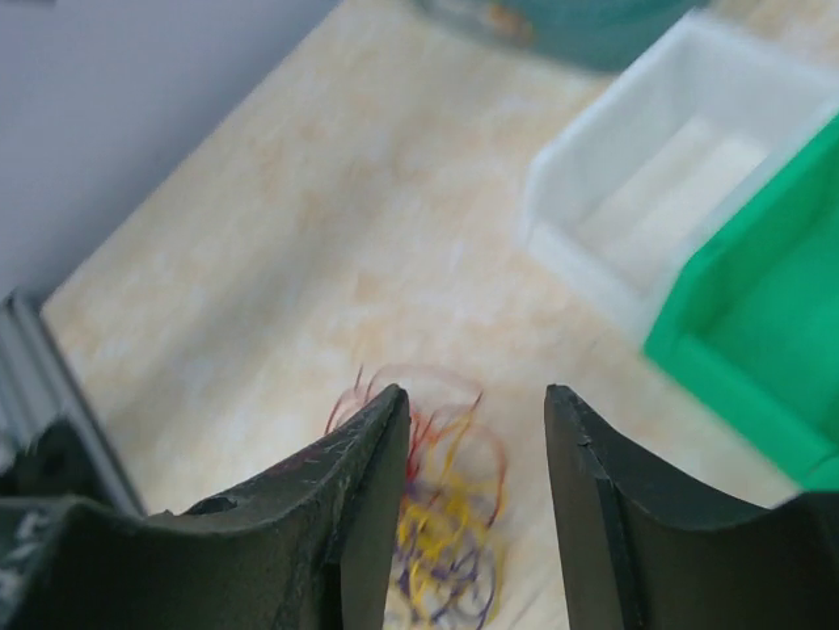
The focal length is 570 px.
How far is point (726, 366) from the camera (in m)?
0.29
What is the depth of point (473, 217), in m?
0.45
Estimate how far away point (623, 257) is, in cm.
38.8
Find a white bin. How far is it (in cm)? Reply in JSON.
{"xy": [716, 105], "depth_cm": 38.8}
